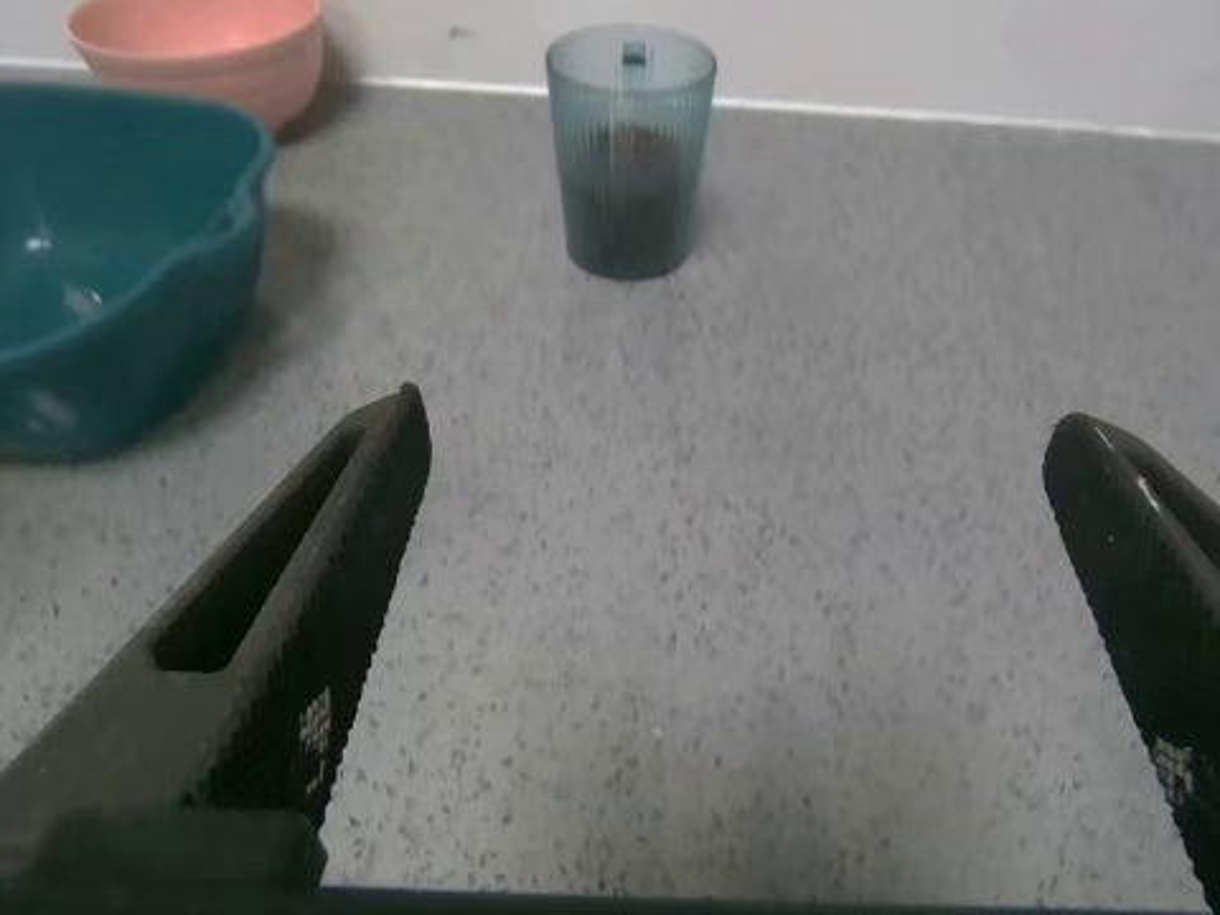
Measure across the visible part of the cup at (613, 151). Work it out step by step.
Actual span: about 7.6 cm
Opposite edges: (555, 151), (705, 151)
Span in the image = 705 - 555 = 150 px
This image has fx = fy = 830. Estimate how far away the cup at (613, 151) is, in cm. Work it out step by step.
Depth = focal length * actual span / span in the image = 830 * 7.6 / 150 = 42.1 cm
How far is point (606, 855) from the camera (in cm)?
24.6
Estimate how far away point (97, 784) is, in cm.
6.4
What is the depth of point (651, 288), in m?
0.445
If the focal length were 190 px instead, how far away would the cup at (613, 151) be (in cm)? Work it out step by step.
Depth = focal length * actual span / span in the image = 190 * 7.6 / 150 = 9.6 cm
